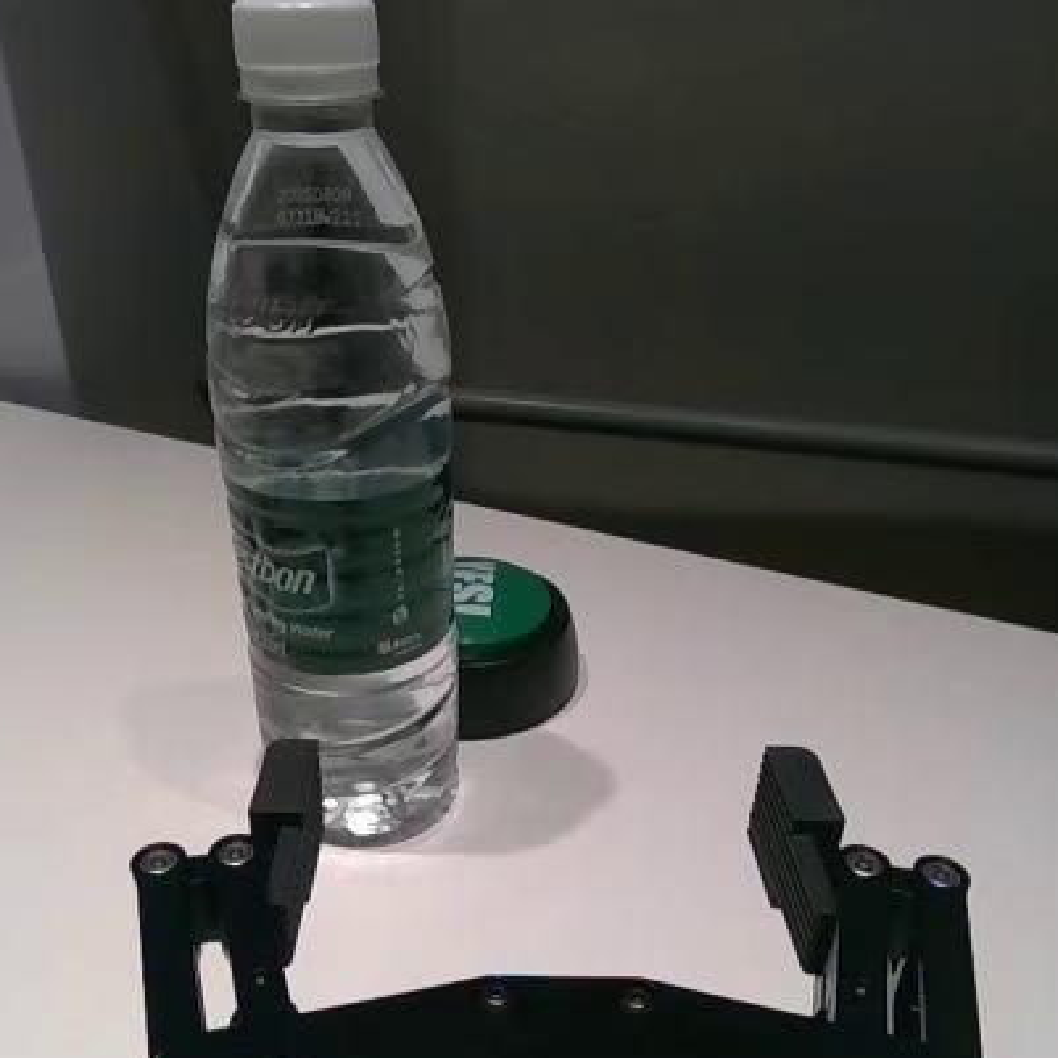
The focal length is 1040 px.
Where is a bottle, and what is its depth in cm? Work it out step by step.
Pixel: (325, 317)
Edges: (215, 424), (450, 419)
Size in pixels = sqrt((450 - 215)^2 + (424 - 419)^2) = 235 px
Real size: about 5.9 cm
Depth = focal length * real size / size in pixels = 1040 * 5.9 / 235 = 26.1 cm
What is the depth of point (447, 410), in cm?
27.2
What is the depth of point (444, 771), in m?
0.335
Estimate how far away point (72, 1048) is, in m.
0.267
